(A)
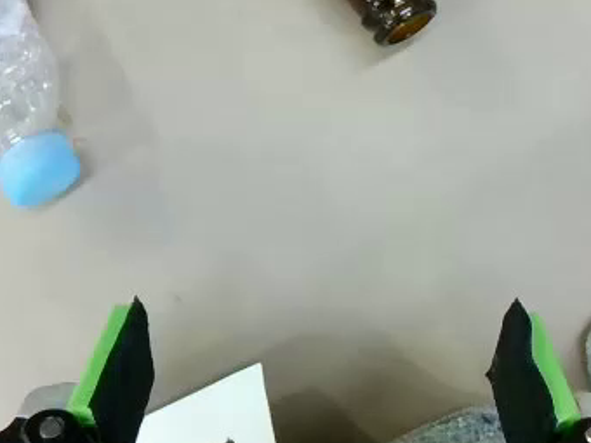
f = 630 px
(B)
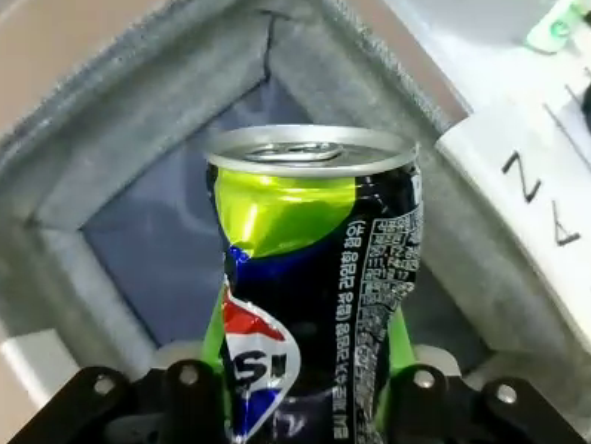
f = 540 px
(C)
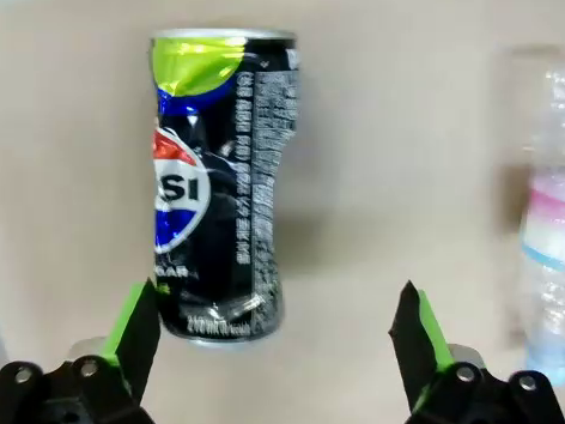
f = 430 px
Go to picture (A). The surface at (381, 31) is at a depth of ten inches.
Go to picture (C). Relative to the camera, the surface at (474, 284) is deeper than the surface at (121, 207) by two inches.
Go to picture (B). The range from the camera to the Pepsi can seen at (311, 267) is four inches.
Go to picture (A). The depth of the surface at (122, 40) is ten inches.
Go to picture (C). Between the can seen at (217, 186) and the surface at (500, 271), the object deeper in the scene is the surface at (500, 271).
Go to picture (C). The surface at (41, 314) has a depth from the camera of seven inches.
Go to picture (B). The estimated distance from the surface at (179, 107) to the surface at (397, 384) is nine inches.
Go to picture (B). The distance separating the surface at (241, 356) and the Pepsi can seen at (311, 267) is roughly one inch.
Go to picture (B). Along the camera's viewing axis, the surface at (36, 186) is eleven inches out.
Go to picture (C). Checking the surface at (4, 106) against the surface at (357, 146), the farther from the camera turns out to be the surface at (357, 146).
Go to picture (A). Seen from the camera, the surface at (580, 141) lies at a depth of ten inches.
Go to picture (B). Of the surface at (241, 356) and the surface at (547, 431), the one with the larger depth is the surface at (241, 356).
